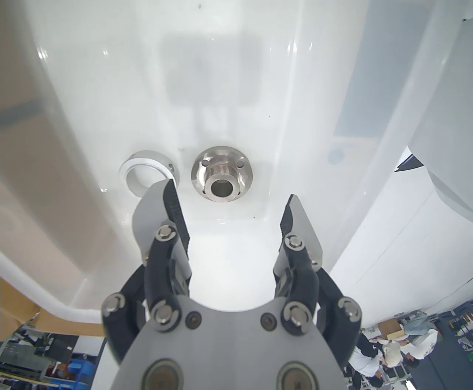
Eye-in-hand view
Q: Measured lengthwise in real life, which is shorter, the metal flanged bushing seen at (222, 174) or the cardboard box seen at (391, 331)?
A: metal flanged bushing
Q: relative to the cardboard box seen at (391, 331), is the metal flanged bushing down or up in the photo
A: up
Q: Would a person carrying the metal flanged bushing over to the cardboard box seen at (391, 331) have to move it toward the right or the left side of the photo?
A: right
